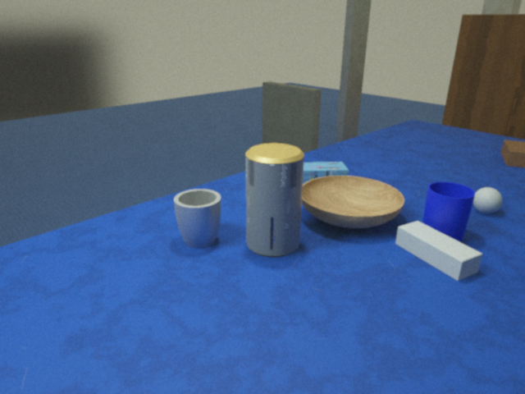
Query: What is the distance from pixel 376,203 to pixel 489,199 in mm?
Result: 154 mm.
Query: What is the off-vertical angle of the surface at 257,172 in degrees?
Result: 0°.
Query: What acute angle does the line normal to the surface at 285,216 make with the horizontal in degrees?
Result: 0°.
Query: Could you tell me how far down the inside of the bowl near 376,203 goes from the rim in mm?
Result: 34 mm.
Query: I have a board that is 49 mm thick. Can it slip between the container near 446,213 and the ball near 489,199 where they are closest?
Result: Yes.
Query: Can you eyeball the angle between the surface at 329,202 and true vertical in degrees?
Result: 65°.
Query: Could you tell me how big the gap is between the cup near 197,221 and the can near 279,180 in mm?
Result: 31 mm.
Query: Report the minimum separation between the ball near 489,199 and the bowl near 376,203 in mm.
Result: 117 mm.
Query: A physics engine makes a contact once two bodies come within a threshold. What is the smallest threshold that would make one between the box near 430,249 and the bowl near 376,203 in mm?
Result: 17 mm.
